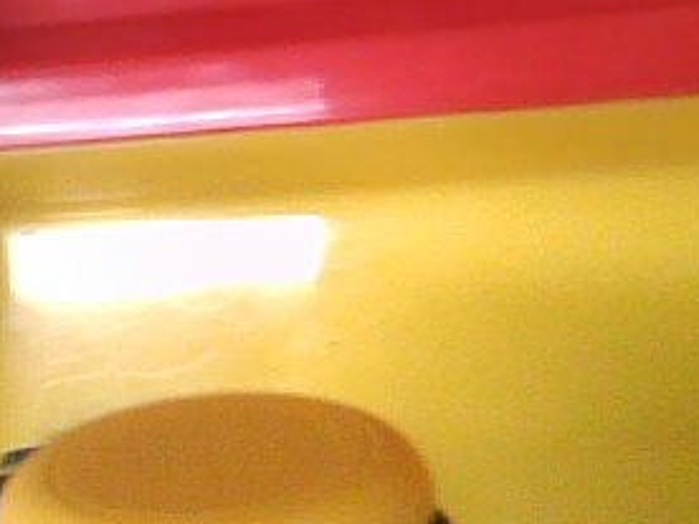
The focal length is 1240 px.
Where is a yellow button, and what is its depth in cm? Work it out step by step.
Location: (214, 505)
Endpoints: (1, 505), (431, 505)
Size in pixels = 431 - 1 = 430 px
Physical size ≈ 3.5 cm
Distance from the camera = focal length × physical size / size in pixels = 1240 × 3.5 / 430 = 10.1 cm
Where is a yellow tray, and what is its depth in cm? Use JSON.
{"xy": [697, 350], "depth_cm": 21.9}
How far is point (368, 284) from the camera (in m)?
0.227
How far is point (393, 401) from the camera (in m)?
0.229
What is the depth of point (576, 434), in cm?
22.4
